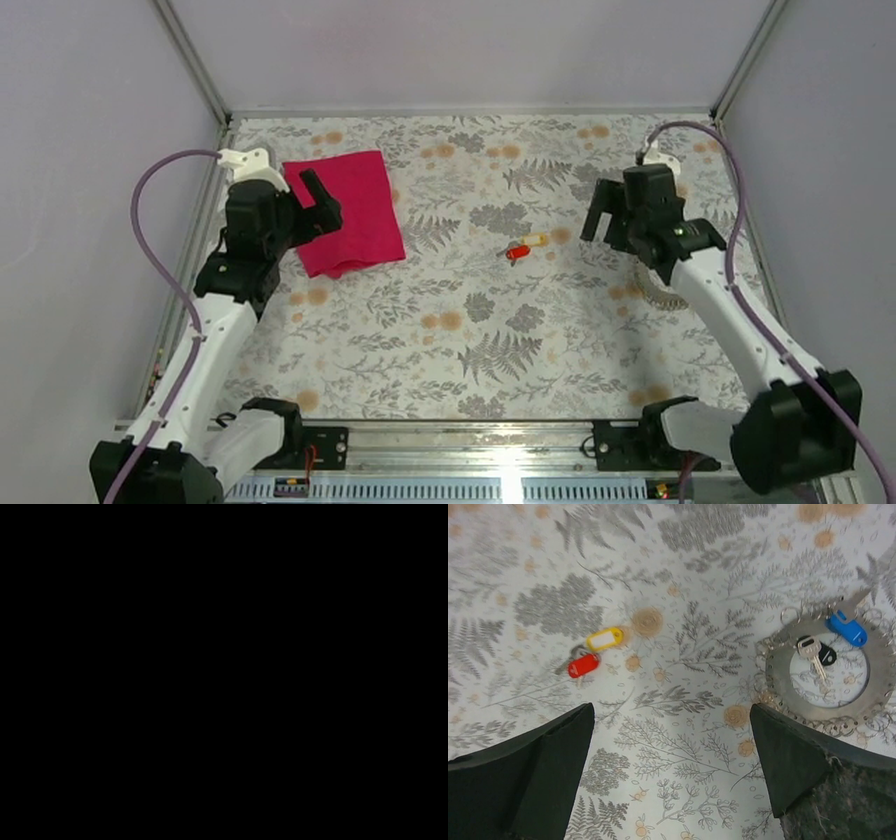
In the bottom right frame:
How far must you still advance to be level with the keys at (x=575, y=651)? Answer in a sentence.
The fingertips would come level with the keys at (x=575, y=651) after a forward move of 0.173 m.

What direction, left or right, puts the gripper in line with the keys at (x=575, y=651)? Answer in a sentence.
The lateral correction needed for the keys at (x=575, y=651) is to the left.

